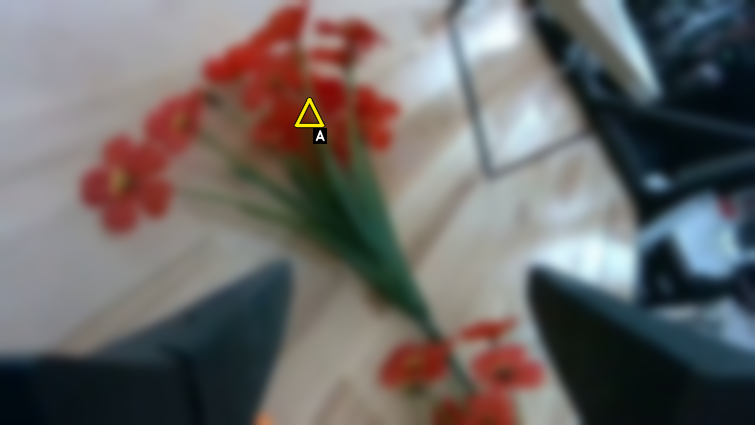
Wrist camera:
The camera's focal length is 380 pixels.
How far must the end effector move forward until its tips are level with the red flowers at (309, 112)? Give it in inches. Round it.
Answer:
approximately 4 inches
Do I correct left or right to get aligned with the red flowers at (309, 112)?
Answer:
left
